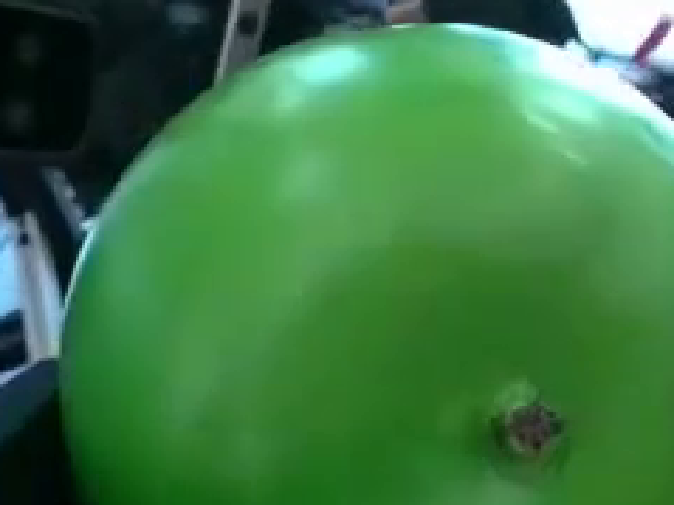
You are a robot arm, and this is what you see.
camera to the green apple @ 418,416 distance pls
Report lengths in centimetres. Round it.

Estimated at 7 centimetres.

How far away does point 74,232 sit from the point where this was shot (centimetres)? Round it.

Close to 67 centimetres.

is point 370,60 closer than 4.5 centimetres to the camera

no

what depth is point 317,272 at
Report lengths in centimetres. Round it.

Depth: 7 centimetres.

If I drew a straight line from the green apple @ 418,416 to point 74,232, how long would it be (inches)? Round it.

Around 25 inches, point to point.

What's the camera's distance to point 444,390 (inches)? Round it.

About 3 inches.

